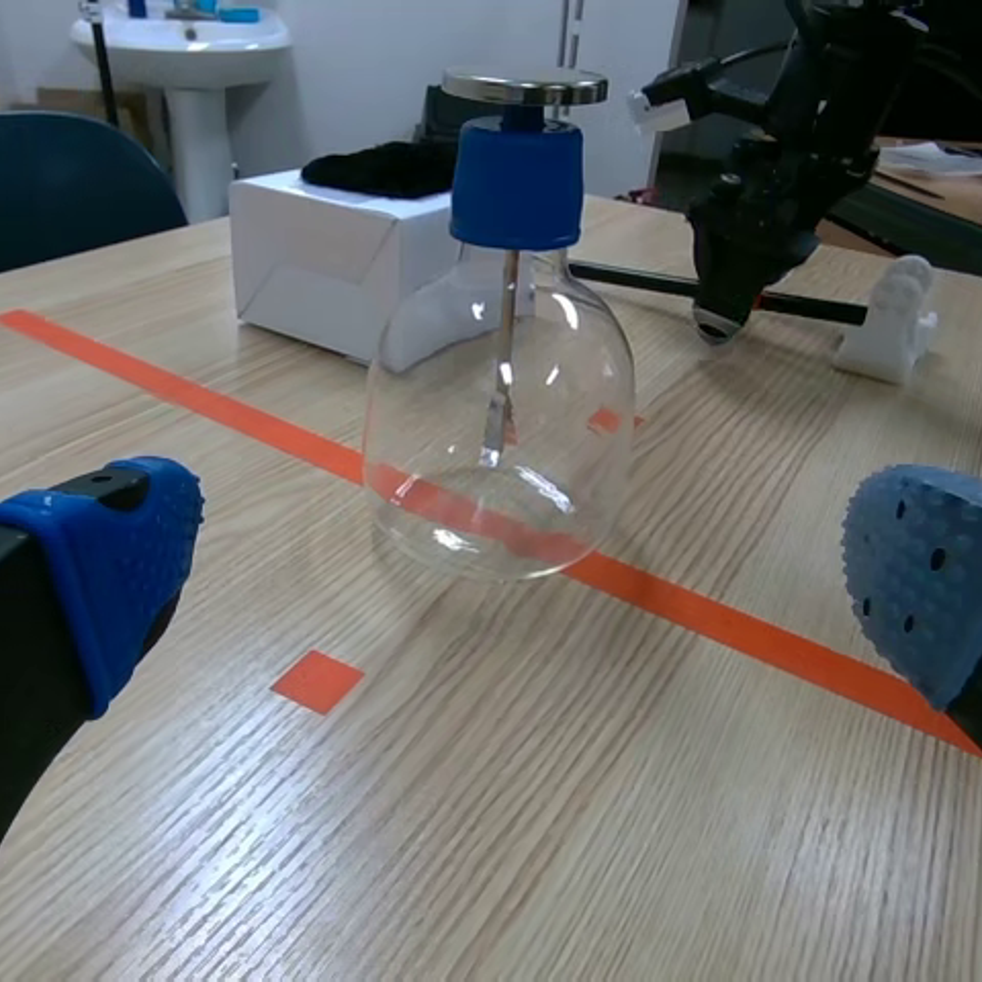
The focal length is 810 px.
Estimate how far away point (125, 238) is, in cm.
61.5
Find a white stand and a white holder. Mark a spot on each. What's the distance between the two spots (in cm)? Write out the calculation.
White stand: at (199, 113), depth ≈ 214.8 cm
White holder: at (880, 348), depth ≈ 44.1 cm
Gap across the image ≈ 132.3 cm
Depth gap = 214.8 − 44.1 = 170.7 cm
Distance = √(gap across the image² + depth gap²) = √(132.3² + 170.7²) = 216.0 cm
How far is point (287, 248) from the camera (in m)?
0.415
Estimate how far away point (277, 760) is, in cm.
21.3
